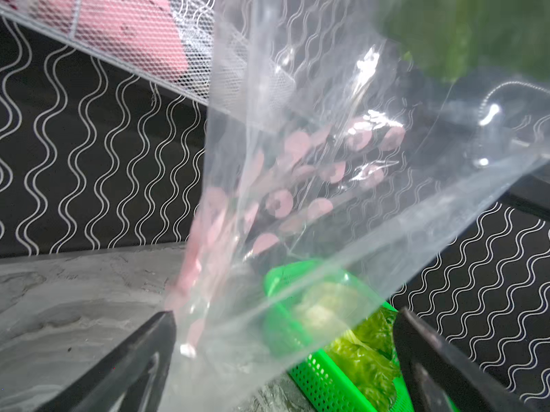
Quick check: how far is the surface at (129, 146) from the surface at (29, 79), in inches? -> 6 in
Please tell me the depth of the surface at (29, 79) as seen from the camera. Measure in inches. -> 12 in
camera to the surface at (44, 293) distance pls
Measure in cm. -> 33 cm
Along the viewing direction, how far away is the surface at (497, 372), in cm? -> 57 cm
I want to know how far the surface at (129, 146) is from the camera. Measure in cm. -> 43 cm
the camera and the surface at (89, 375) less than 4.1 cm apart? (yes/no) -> no
